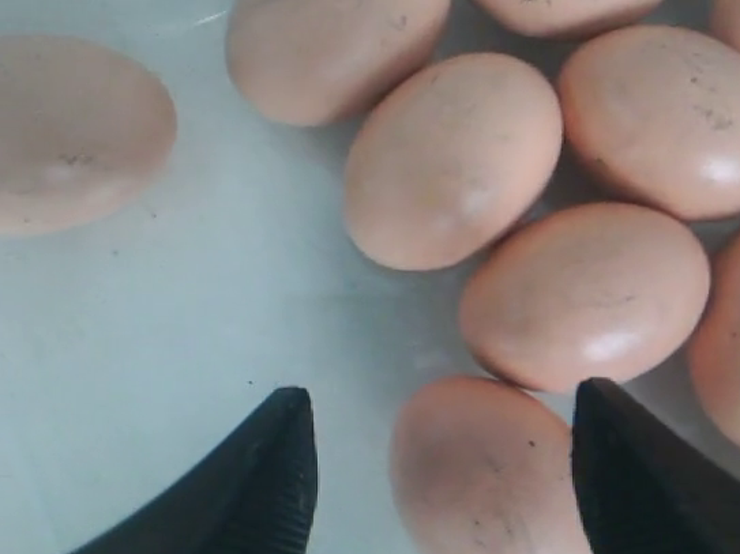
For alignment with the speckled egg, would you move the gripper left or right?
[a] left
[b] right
b
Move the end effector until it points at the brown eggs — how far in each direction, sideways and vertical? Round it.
right by 0.01 metres / down by 0.02 metres
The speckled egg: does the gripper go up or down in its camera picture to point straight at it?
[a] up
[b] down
a
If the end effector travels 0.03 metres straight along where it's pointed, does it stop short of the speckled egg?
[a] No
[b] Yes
b
